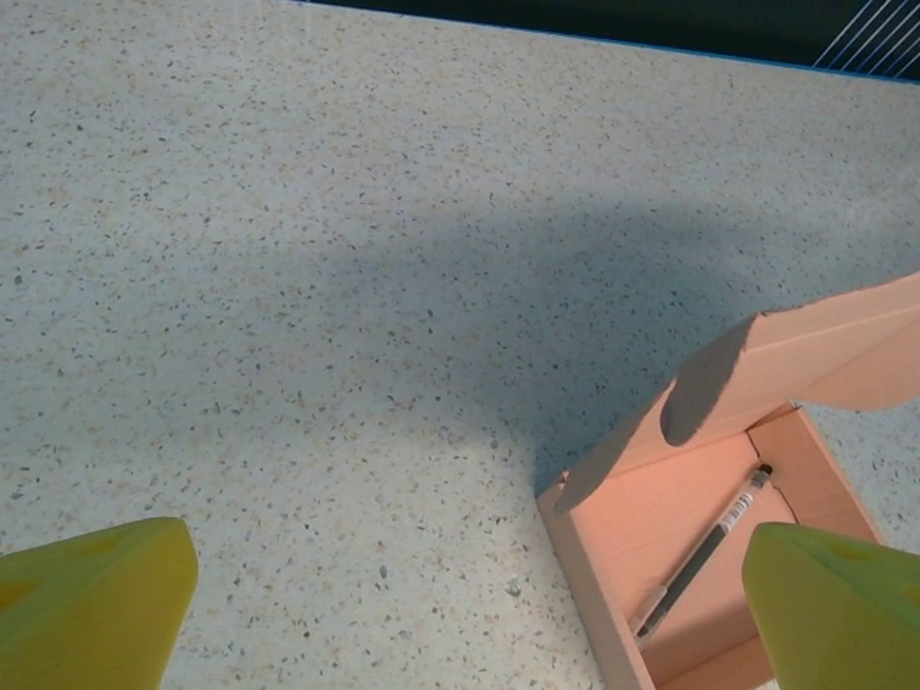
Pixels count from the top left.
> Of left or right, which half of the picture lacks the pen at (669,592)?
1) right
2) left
2
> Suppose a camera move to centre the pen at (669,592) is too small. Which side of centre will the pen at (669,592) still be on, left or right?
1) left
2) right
2
